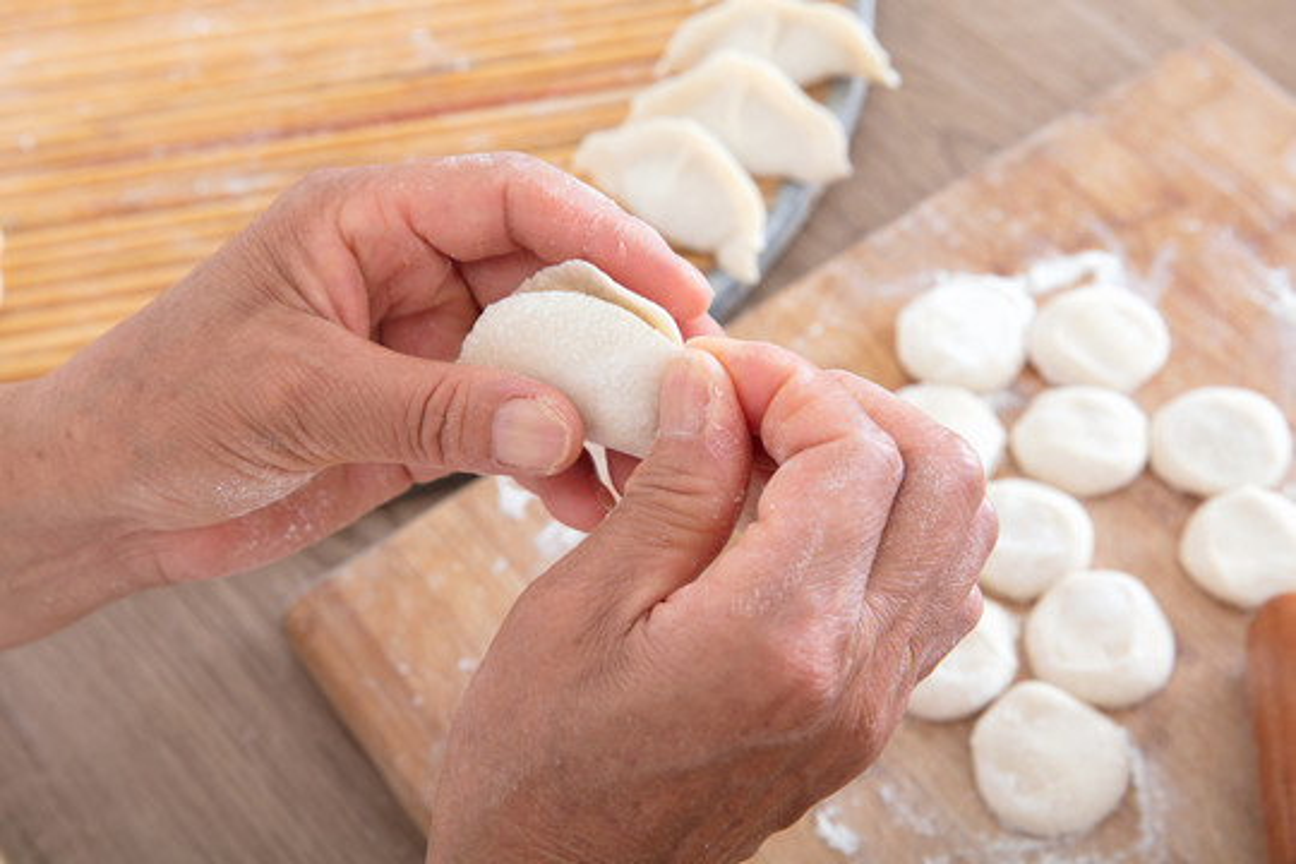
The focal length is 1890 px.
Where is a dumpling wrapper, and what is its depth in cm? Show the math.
Pixel: (584, 349)
Opposite edges: (498, 301), (658, 392)
Size in pixels = √((658 - 498)² + (392 - 301)²) = 184 px
Actual size ≈ 4.4 cm
Depth = focal length × actual size / size in pixels = 1890 × 4.4 / 184 = 45.2 cm
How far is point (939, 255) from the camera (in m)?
0.631
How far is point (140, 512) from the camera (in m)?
0.492
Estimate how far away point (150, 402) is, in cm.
46.0
